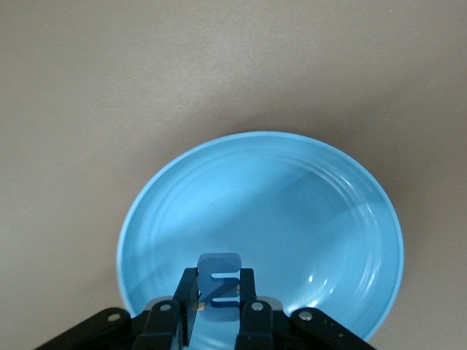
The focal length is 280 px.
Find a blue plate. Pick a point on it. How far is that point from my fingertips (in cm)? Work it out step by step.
Where the fingertips would meet: at (218, 285), depth ~ 16.4 cm
Blue plate: at (281, 200), depth ~ 19.9 cm
Forward = object depth - fingertip depth = 19.9 - 16.4 = 3.5 cm
Right of the fingertips ~ 4.2 cm
Down from the fingertips ~ -4.7 cm
Total distance = sqrt(forward**2 + right**2 + down**2) = sqrt(3.5**2 + 4.2**2 + (-4.7)**2) = 7.2 cm
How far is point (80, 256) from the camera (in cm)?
21.7
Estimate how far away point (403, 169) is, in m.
0.202
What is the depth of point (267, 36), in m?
0.180
